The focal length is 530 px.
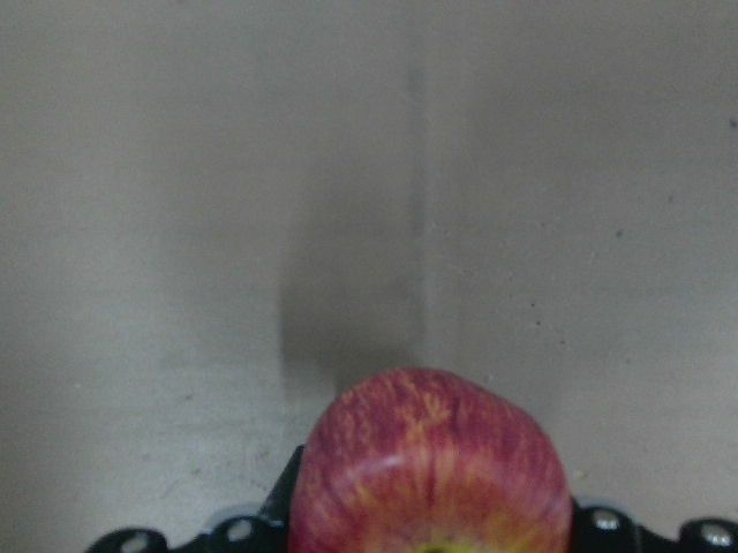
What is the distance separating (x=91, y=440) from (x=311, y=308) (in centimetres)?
7.7

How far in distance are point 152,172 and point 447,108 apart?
8.7 centimetres

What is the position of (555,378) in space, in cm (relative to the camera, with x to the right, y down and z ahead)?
(5.5, 3.2, 16.3)

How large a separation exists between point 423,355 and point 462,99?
76 millimetres

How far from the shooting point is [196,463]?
0.161 metres

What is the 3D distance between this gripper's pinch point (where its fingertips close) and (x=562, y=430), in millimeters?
48

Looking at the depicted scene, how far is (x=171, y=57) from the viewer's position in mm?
149

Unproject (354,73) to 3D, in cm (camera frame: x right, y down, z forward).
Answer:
(-0.6, -5.7, 15.2)

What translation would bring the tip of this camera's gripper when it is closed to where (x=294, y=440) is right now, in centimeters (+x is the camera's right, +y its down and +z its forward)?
(-3.5, -0.9, 0.2)

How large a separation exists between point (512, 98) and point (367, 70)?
0.043 metres

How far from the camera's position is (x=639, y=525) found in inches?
4.17

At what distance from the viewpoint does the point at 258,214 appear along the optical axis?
0.154 meters

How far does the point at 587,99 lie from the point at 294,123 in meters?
0.085

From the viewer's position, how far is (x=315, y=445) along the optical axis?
12.0 centimetres

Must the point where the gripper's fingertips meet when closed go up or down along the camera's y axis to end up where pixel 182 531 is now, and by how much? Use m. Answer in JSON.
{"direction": "down", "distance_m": 0.019}

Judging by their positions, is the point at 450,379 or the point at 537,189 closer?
the point at 450,379

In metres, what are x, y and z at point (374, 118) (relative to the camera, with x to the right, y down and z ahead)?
(-0.001, -0.045, 0.153)

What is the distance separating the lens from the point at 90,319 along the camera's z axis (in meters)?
0.156

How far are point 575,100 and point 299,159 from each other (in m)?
0.082

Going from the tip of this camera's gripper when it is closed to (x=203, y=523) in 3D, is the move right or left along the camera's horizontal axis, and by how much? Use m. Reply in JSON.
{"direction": "left", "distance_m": 0.064}

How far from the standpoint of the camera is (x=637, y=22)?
15.4cm

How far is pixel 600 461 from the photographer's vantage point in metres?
0.166

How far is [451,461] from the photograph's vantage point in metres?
0.107

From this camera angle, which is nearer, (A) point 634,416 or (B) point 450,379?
(B) point 450,379
